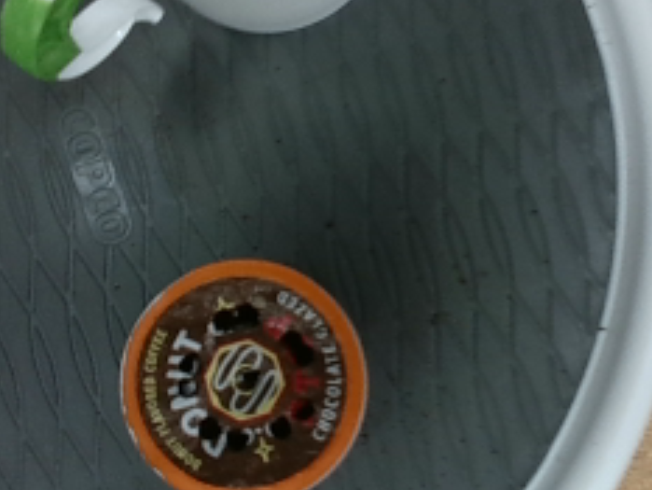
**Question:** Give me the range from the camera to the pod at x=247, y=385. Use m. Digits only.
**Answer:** 0.180

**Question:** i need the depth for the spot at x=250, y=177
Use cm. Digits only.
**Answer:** 22.3

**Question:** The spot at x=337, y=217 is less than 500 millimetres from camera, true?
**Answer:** yes

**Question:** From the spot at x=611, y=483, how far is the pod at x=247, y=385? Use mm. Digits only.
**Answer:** 92

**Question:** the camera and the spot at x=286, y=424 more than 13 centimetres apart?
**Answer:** yes

